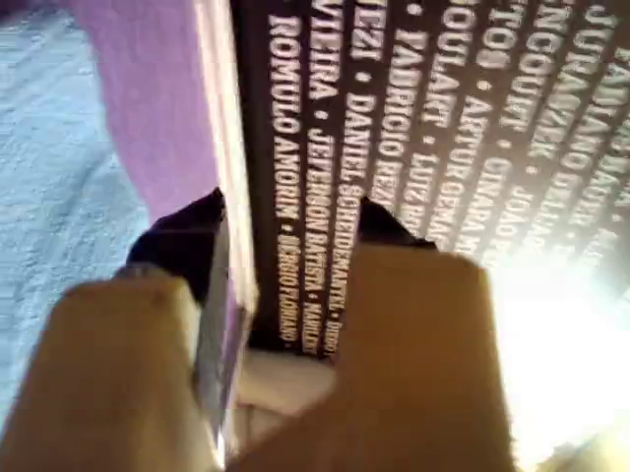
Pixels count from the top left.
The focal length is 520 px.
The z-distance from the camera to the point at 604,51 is 494 millimeters.
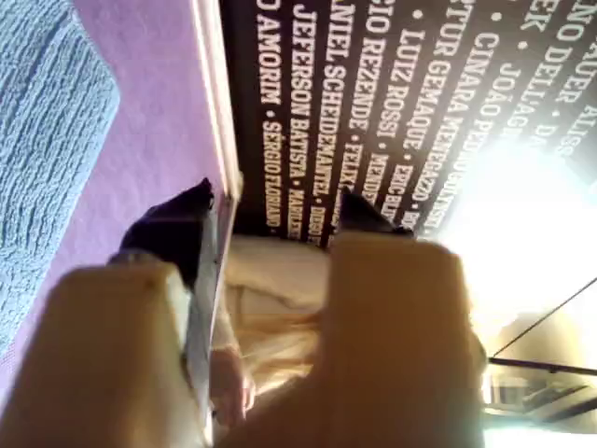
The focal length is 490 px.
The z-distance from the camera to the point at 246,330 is 1068 millimeters.
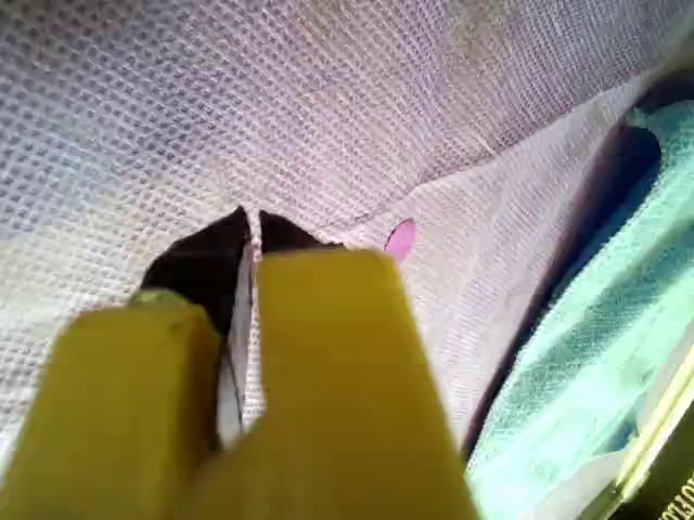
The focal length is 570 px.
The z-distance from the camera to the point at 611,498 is 734 millimeters.
